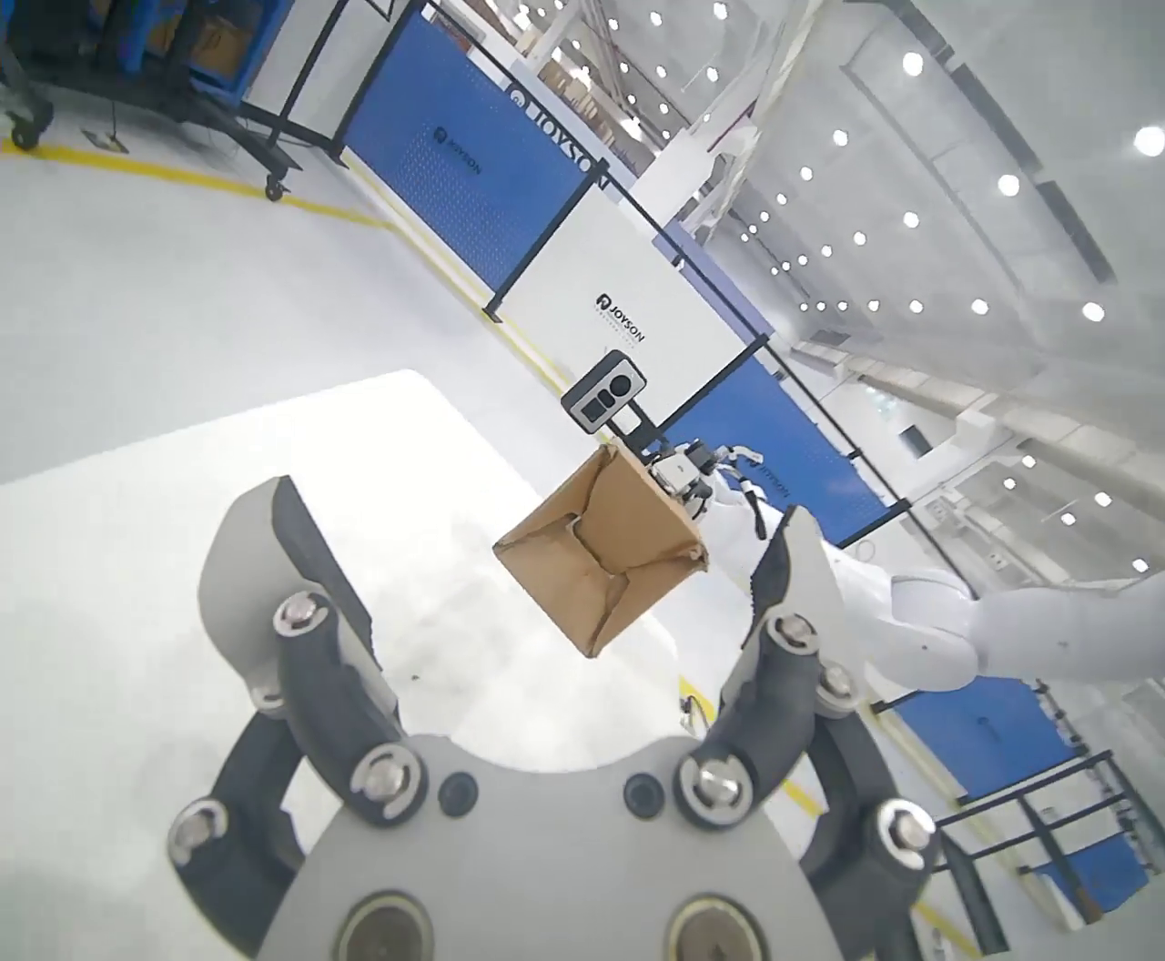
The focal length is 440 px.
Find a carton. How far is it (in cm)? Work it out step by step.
Position in the image: (601, 555)
Endpoints: (540, 607), (667, 494)
Apparent span = sqrt((667 - 540)^2 + (607 - 494)^2) = 170 px
Real span ≈ 8.7 cm
Depth = focal length * real span / apparent span = 440 * 8.7 / 170 = 22.5 cm
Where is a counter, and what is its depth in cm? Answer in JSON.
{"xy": [137, 548], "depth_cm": 25.3}
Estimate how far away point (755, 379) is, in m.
2.684
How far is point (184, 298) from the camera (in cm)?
119.0
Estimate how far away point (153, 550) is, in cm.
25.8
